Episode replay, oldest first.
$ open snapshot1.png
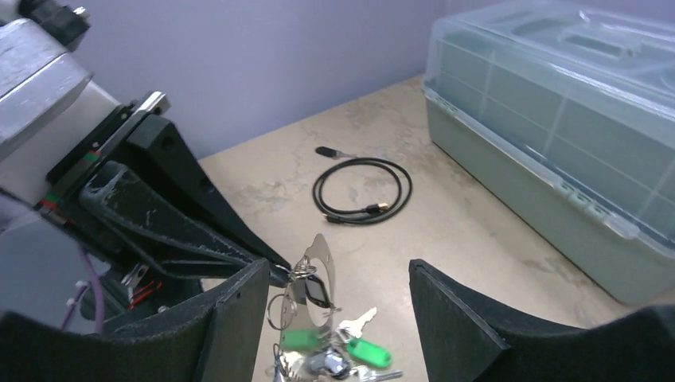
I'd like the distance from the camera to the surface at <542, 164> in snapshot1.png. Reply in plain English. It's about 39.3cm away.
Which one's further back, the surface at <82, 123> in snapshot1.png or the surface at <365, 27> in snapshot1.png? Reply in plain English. The surface at <365, 27> in snapshot1.png, I'd say.
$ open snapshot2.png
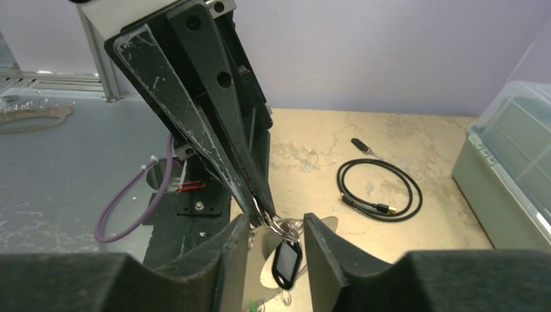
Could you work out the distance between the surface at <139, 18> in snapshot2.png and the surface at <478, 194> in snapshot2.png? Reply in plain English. Looks like 56.2cm.
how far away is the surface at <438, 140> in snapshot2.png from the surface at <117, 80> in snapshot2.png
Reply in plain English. 79.6cm
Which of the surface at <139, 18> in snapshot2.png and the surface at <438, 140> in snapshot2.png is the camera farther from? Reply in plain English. The surface at <438, 140> in snapshot2.png is more distant.
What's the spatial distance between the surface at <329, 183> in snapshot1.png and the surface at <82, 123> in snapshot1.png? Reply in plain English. About 44.9cm, straight-line.
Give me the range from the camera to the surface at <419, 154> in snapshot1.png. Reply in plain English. 62.3cm from the camera.
